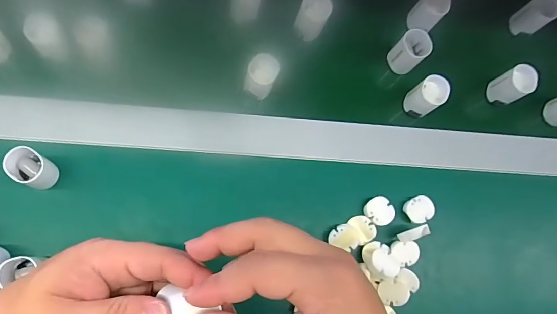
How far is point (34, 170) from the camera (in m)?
0.311
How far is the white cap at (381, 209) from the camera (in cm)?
36.1
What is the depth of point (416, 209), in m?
0.356
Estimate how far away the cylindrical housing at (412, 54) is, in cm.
38.2
